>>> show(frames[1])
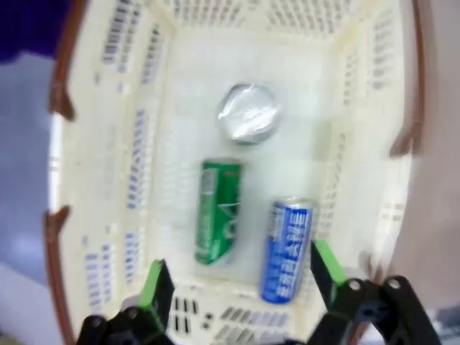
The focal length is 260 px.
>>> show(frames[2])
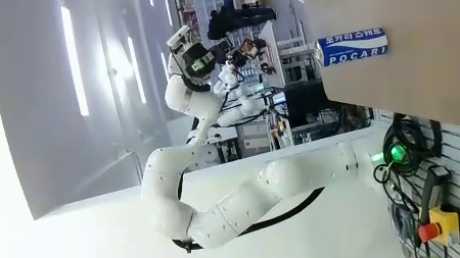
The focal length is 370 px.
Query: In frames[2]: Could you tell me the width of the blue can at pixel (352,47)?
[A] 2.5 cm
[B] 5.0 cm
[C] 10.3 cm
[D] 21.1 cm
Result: B
